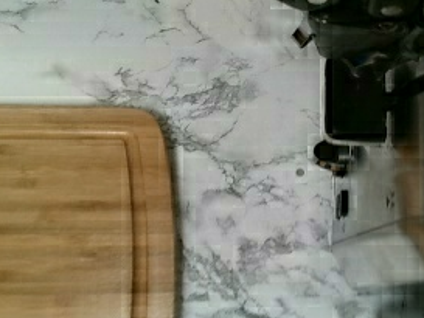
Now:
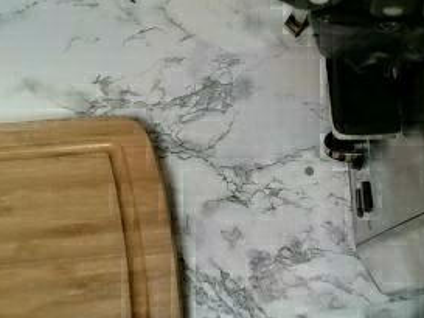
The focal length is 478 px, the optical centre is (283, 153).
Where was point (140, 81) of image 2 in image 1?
[157, 76]
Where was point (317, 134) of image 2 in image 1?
[309, 141]
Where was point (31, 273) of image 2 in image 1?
[49, 239]
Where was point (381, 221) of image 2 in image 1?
[352, 226]
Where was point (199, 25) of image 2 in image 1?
[215, 30]
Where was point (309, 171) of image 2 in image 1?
[300, 172]
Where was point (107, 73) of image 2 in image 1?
[129, 66]
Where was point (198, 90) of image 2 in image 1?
[208, 89]
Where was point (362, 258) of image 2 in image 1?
[336, 255]
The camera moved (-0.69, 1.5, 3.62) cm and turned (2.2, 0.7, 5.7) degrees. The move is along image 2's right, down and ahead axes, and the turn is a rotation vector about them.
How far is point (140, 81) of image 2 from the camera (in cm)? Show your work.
Match in image 1: (157, 76)
Lens distortion: small
Without the rotation = (157, 76) rotated by (-2.2, -0.7, -5.7) degrees = (145, 108)
Shift in y = 108 - 81 = 27 px
Pixels from centre = 108 - 153 = -45 px
Depth = (focal length · move down - pixels from centre · move ahead) / shift = (478 · 1.5 - (-45) · 3.62) / 27 = (717 - (-162.9)) / 27 = 879.9 / 27 = 32.6 cm
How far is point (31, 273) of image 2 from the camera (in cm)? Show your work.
Match in image 1: (49, 239)
Lens distortion: small
Without the rotation = (49, 239) rotated by (-2.2, -0.7, -5.7) degrees = (50, 282)
Shift in x = 50 - 31 = 19 px
Pixels from centre = 50 - 283 = -233 px
Depth = (focal length · move right - pixels from centre · move ahead) / shift = (478 · (-0.69) - (-233) · 3.62) / 19 = (-329.82 - (-843.46)) / 19 = 513.64 / 19 = 27.0 cm
